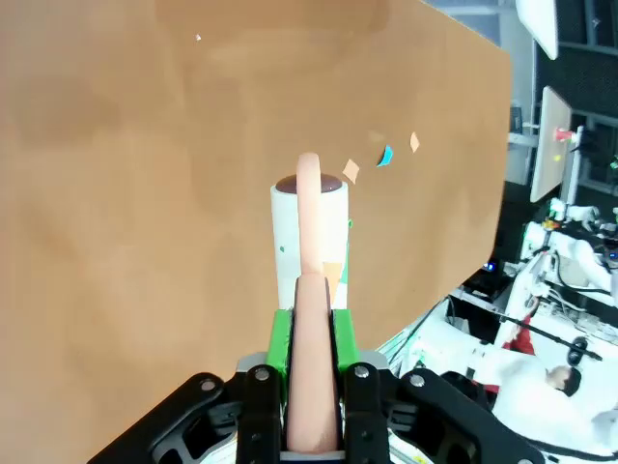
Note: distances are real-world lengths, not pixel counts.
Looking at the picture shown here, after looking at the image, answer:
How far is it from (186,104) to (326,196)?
0.561 ft

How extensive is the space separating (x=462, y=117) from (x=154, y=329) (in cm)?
60.6

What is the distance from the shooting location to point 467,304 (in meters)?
2.085

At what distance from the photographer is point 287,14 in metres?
0.299

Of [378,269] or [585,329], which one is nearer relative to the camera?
[378,269]

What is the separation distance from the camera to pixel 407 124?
0.476m

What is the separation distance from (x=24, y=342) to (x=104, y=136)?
0.184 m

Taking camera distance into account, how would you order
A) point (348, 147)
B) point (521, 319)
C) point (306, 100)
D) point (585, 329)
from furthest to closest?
1. point (585, 329)
2. point (521, 319)
3. point (348, 147)
4. point (306, 100)

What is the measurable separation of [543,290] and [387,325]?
7.485 ft

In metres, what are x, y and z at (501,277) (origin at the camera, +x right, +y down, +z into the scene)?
(1.332, 0.280, 2.158)

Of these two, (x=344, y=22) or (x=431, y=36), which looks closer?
(x=344, y=22)

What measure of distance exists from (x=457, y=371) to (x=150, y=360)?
2.638 feet

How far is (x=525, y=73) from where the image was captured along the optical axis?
2.759 meters

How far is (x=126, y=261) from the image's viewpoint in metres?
0.268

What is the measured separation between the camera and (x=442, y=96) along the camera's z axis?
1.721 feet

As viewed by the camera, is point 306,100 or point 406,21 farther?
point 406,21

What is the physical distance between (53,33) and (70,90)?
0.161 ft

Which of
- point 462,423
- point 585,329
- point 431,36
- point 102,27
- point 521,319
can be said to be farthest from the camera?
point 585,329

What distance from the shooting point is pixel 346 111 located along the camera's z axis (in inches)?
15.33

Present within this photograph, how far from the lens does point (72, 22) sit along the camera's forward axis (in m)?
0.180

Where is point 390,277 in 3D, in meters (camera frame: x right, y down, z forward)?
(0.132, 0.066, 0.554)

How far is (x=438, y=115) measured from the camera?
0.529 meters

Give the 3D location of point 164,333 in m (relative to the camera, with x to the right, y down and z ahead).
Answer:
(-0.138, 0.093, 0.309)
